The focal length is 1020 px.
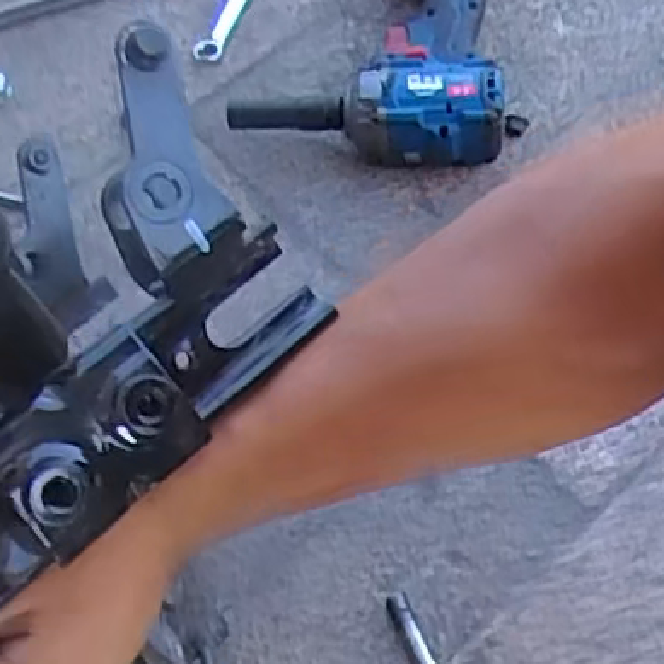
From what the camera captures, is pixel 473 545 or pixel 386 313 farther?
pixel 473 545

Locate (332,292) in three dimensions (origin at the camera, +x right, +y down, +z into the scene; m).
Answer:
(0.000, -0.026, 0.665)

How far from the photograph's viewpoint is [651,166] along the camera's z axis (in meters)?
0.32

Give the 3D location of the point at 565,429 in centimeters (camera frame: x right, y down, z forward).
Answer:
(8.0, 3.3, 34.8)

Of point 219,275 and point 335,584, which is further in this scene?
point 335,584

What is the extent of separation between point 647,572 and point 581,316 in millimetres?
290

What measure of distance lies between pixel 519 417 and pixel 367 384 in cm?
5.4

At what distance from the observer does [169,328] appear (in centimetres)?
32.4

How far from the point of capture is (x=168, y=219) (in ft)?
1.05

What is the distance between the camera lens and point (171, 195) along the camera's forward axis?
1.050 ft

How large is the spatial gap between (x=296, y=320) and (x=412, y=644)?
0.27 metres

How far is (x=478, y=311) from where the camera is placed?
0.32 m

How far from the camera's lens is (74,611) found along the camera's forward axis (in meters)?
0.31

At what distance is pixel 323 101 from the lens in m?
0.71

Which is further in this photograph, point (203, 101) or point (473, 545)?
point (203, 101)

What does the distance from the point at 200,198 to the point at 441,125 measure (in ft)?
1.18

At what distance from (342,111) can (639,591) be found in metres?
0.36

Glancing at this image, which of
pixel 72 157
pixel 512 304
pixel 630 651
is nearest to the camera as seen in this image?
pixel 512 304

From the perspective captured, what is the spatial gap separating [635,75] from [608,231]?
1.453 feet

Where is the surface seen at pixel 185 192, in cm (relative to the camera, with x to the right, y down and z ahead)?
(-4.6, -4.4, 32.1)

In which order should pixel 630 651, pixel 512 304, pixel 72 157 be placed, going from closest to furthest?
1. pixel 512 304
2. pixel 630 651
3. pixel 72 157

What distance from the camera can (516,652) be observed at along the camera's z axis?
54.6 cm

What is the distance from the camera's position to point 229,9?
2.557 ft
